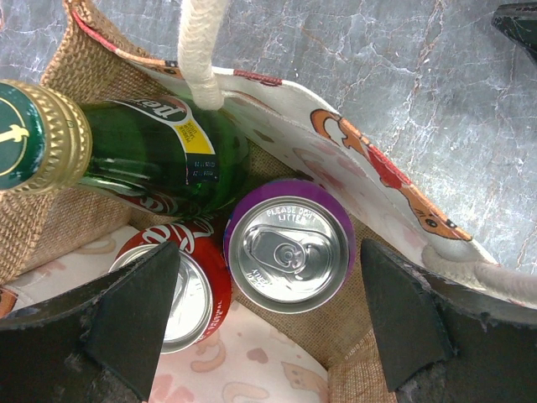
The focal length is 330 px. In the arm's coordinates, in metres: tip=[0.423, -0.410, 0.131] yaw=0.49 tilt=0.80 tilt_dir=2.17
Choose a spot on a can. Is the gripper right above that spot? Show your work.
Can: at (289, 245)
Spot straight below the gripper: (268, 243)
Error right in the picture ≈ 0.010 m
Error up in the picture ≈ 0.000 m
Picture right, in the arm's axes = (cos(yaw), sin(yaw)) = (cos(0.49), sin(0.49)) = (0.882, 0.471)
Picture up, in the arm's axes = (-sin(yaw), cos(yaw)) = (-0.471, 0.882)
Move = error right × picture right + error up × picture up = 0.010 × (0.882, 0.471) + 0.000 × (-0.471, 0.882) = (0.009, 0.005) m
Target = tip + move = (0.423, -0.410) + (0.009, 0.005) = (0.432, -0.405) m
Length of the move = √(0.009² + 0.005²) = 0.010 m
Lined up (within 0.02 m)? 0.010 < 0.02, so yes
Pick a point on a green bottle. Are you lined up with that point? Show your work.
Green bottle: at (161, 154)
Spot straight below the gripper: (268, 243)
Error right in the picture ≈ -0.038 m
Error up in the picture ≈ 0.039 m
Picture right, in the arm's axes = (cos(yaw), sin(yaw)) = (cos(0.49), sin(0.49)) = (0.882, 0.471)
Picture up, in the arm's axes = (-sin(yaw), cos(yaw)) = (-0.471, 0.882)
Move = error right × picture right + error up × picture up = -0.038 × (0.882, 0.471) + 0.039 × (-0.471, 0.882) = (-0.052, 0.017) m
Target = tip + move = (0.423, -0.410) + (-0.052, 0.017) = (0.371, -0.393) m
Length of the move = √((-0.052)² + 0.017²) = 0.055 m
Lined up (within 0.02 m)? 0.055 ≥ 0.02, so no
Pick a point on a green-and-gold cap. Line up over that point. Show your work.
Green-and-gold cap: at (45, 134)
Spot straight below the gripper: (268, 243)
Error right in the picture ≈ -0.044 m
Error up in the picture ≈ 0.041 m
Picture right, in the arm's axes = (cos(yaw), sin(yaw)) = (cos(0.49), sin(0.49)) = (0.882, 0.471)
Picture up, in the arm's axes = (-sin(yaw), cos(yaw)) = (-0.471, 0.882)
Move = error right × picture right + error up × picture up = -0.044 × (0.882, 0.471) + 0.041 × (-0.471, 0.882) = (-0.058, 0.015) m
Target = tip + move = (0.423, -0.410) + (-0.058, 0.015) = (0.365, -0.395) m
Length of the move = √((-0.058)² + 0.015²) = 0.060 m
Lined up to begin with (within 0.02 m)? 0.060 ≥ 0.02, so no
